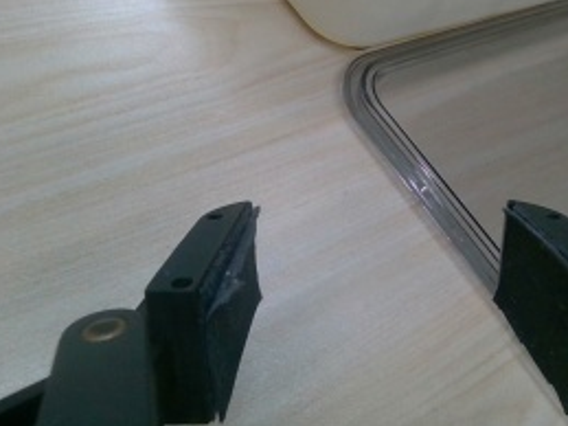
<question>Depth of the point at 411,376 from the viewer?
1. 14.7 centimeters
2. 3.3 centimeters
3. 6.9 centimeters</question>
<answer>1. 14.7 centimeters</answer>
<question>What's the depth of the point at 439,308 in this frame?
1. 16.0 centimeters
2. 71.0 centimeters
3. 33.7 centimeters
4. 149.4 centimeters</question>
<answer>1. 16.0 centimeters</answer>
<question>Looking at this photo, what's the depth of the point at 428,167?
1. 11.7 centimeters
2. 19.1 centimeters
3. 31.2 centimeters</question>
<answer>2. 19.1 centimeters</answer>
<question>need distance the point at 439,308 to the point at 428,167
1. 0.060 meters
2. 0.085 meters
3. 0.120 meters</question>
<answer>1. 0.060 meters</answer>
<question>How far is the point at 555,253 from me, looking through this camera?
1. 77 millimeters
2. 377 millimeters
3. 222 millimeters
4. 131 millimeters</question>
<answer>1. 77 millimeters</answer>
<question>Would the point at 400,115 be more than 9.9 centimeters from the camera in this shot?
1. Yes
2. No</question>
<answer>1. Yes</answer>
